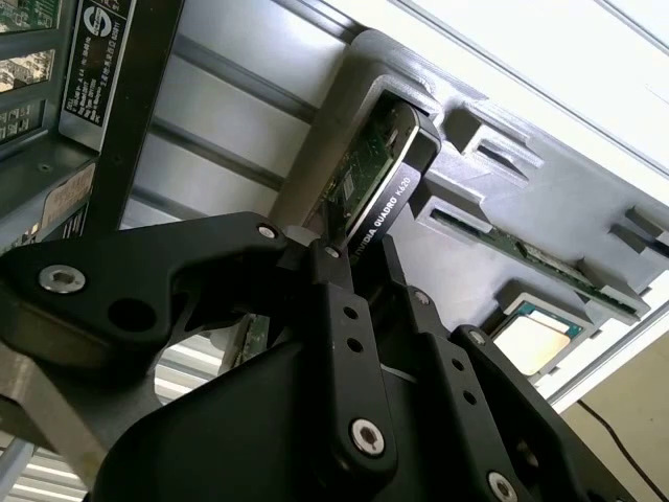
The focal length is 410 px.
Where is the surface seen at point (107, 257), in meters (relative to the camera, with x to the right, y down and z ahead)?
(-0.041, 0.001, 0.074)

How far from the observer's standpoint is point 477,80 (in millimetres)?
185

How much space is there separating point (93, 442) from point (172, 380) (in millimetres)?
258

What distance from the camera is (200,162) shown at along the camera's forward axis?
206 millimetres

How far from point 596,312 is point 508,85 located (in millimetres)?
151

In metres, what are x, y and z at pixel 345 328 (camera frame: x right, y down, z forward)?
(0.002, 0.016, 0.085)

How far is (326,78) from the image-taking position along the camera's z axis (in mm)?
185

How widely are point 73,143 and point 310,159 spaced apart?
0.105 metres

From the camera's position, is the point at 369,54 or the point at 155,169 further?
the point at 155,169

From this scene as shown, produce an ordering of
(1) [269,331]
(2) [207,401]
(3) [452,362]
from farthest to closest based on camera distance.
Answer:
(1) [269,331], (3) [452,362], (2) [207,401]

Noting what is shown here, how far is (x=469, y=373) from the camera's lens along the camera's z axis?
9.3 centimetres

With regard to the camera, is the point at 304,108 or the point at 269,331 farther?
the point at 304,108

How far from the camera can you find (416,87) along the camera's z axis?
162mm

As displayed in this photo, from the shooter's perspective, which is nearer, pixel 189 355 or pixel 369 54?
pixel 369 54

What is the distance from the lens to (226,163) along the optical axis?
0.678ft

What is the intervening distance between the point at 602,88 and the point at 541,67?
32 millimetres

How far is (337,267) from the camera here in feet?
0.382

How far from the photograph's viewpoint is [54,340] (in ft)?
0.197

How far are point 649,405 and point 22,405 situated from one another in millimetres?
2073

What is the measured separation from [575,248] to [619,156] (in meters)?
0.052

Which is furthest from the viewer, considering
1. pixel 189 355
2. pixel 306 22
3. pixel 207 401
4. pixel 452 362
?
pixel 189 355

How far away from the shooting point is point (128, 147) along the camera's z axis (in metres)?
0.182

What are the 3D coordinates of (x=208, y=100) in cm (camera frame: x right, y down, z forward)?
(-5.8, -6.9, 19.0)
